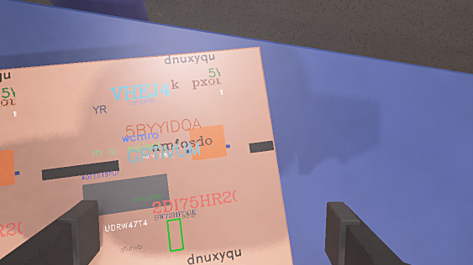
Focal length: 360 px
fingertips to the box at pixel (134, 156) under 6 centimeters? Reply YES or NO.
YES.
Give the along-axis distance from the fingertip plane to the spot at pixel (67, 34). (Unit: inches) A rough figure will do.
Approx. 3 inches.
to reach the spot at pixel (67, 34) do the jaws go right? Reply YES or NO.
NO.
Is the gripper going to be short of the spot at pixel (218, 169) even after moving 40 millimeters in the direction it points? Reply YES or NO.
NO.
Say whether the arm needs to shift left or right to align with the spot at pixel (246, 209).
Right.
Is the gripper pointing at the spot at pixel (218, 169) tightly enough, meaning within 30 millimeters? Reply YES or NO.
YES.
